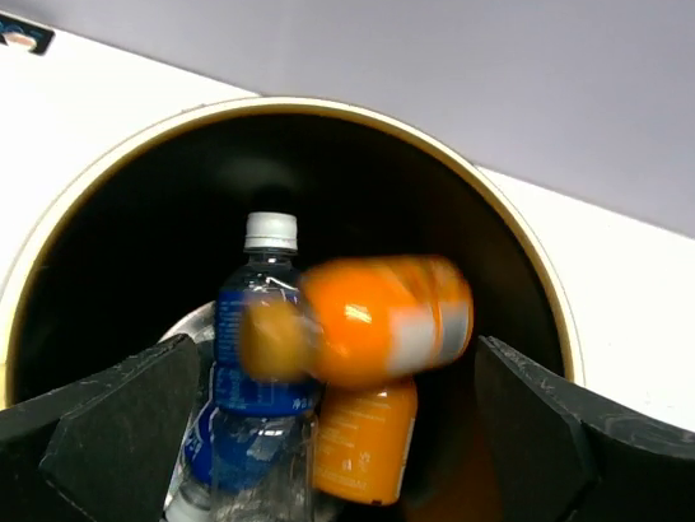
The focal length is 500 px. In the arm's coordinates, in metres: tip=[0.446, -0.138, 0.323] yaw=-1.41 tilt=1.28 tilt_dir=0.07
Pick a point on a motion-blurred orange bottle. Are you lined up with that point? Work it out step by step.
Motion-blurred orange bottle: pixel (368, 317)
Where the gripper would land, going straight down: (270, 411)
Gap right in the image ≈ 0.038 m
Gap up in the image ≈ 0.040 m
Image right, in the arm's axes = (cos(yaw), sin(yaw)) = (cos(-1.41), sin(-1.41)) = (0.160, -0.987)
Image up, in the arm's axes = (-sin(yaw), cos(yaw)) = (0.987, 0.160)
Move = gap right × image right + gap up × image up = 0.038 × (0.160, -0.987) + 0.040 × (0.987, 0.160) = (0.046, -0.031) m
New position = tip + move = (0.446, -0.138) + (0.046, -0.031) = (0.492, -0.169) m
Distance to move = √(0.046² + (-0.031)²) = 0.055 m
Lined up (within 0.02 m)? 0.055 ≥ 0.02, so no
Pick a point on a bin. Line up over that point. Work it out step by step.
Bin: pixel (337, 108)
Where the gripper would land, going straight down: (270, 411)
Gap right in the image ≈ 0.007 m
Gap up in the image ≈ 0.116 m
Image right, in the arm's axes = (cos(yaw), sin(yaw)) = (cos(-1.41), sin(-1.41)) = (0.160, -0.987)
Image up, in the arm's axes = (-sin(yaw), cos(yaw)) = (0.987, 0.160)
Move = gap right × image right + gap up × image up = 0.007 × (0.160, -0.987) + 0.116 × (0.987, 0.160) = (0.116, 0.012) m
New position = tip + move = (0.446, -0.138) + (0.116, 0.012) = (0.562, -0.126) m
Distance to move = √(0.116² + 0.012²) = 0.117 m
Lined up before moving (within 0.02 m)? 0.117 ≥ 0.02, so no
